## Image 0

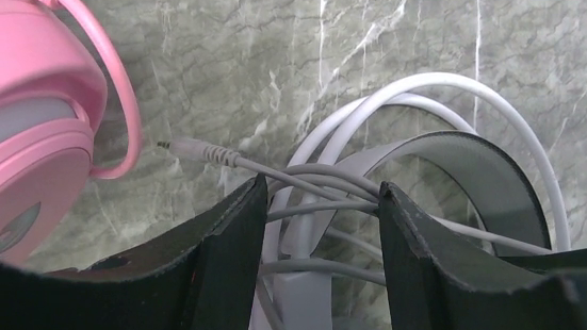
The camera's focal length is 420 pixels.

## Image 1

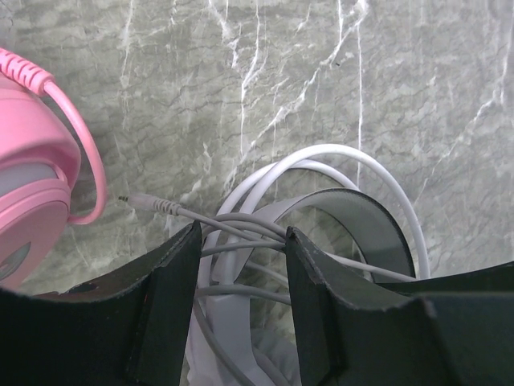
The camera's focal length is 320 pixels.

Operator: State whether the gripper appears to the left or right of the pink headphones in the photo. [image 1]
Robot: right
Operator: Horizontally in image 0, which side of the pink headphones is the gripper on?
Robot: right
